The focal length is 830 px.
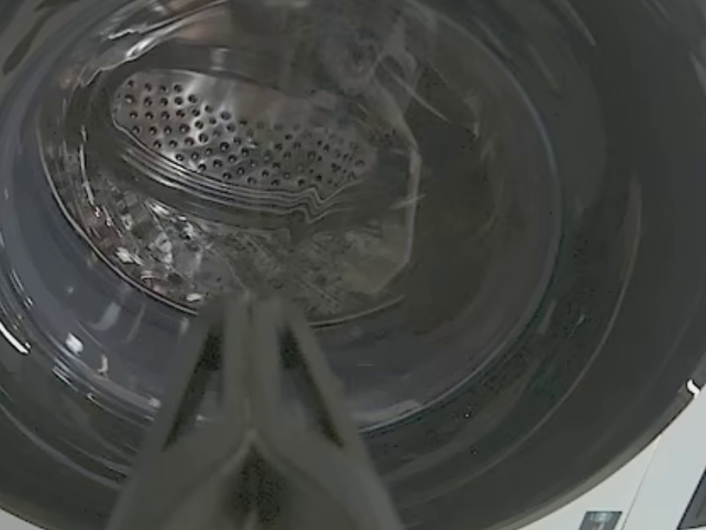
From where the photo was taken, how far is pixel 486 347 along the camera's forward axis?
1.671ft

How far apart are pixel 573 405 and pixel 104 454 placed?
11.49 inches

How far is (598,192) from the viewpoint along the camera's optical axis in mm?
436

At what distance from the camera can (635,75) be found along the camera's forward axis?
0.395 metres

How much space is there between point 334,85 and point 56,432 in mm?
279

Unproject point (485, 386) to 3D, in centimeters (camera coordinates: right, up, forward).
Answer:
(7.8, -7.4, 51.8)

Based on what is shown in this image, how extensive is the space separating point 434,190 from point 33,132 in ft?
0.721

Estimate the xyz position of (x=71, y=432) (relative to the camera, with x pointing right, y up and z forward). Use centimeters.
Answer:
(-18.0, -10.7, 51.8)

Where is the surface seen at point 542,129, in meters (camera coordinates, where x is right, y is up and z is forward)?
(0.091, 0.067, 0.421)

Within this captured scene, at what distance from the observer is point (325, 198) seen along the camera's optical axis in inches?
19.18

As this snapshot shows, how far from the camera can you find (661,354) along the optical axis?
1.532 ft

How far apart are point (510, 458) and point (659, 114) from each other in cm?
22.5

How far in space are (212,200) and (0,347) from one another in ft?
0.505

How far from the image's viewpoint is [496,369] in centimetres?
51.0

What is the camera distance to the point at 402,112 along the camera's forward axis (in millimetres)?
441

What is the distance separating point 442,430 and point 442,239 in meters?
0.130

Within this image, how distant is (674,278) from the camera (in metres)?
0.454

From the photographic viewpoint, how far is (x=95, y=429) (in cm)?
52.5
